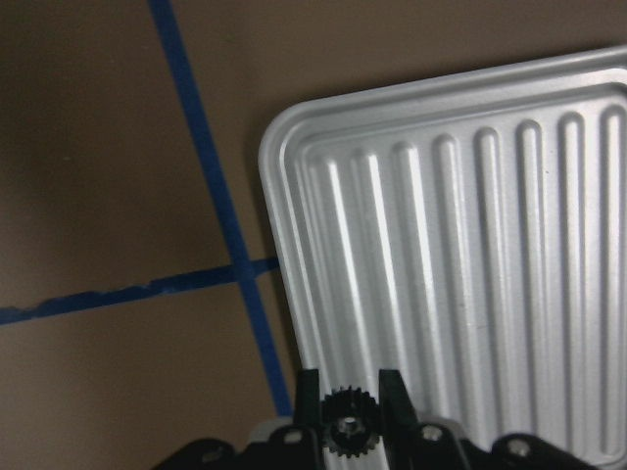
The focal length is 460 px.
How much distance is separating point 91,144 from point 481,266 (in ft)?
0.687

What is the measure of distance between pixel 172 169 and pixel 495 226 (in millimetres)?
167

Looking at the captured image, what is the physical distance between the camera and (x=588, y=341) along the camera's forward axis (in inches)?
9.98

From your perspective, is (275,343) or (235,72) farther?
(275,343)

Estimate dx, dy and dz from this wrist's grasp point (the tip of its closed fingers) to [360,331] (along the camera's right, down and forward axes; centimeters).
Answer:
(1.3, -0.4, 9.4)

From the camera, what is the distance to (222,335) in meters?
0.256

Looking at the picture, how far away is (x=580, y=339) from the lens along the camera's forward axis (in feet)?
0.831

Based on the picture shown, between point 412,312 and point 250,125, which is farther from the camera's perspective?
point 412,312

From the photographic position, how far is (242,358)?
26.1 centimetres

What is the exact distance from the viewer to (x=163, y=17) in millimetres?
209

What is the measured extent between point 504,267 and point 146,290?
7.59 inches

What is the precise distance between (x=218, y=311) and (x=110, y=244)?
68 millimetres

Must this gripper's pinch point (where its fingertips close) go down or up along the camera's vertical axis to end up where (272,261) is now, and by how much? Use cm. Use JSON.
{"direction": "up", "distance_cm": 4.3}

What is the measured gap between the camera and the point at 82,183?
0.762 feet

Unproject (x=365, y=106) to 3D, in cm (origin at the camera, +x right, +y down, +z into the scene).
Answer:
(2.4, -6.1, 21.5)

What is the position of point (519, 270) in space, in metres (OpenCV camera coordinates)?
(0.108, 0.019, 0.242)

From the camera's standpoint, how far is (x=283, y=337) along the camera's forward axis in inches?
10.10

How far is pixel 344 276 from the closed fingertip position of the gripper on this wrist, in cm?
9.1

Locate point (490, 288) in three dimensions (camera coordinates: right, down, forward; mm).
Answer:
(94, 29, 245)

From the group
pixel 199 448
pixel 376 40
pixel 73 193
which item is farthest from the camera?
pixel 73 193

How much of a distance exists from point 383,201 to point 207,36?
0.115m

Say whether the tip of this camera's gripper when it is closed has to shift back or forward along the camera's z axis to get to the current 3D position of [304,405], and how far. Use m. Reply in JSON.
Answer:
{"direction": "back", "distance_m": 0.027}

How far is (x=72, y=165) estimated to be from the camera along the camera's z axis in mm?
230

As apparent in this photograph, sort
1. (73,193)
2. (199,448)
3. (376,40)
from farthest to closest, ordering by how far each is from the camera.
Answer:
(73,193)
(376,40)
(199,448)

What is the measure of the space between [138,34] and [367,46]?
0.350ft

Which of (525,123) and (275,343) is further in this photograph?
(275,343)

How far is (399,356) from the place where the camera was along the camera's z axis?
25.8cm
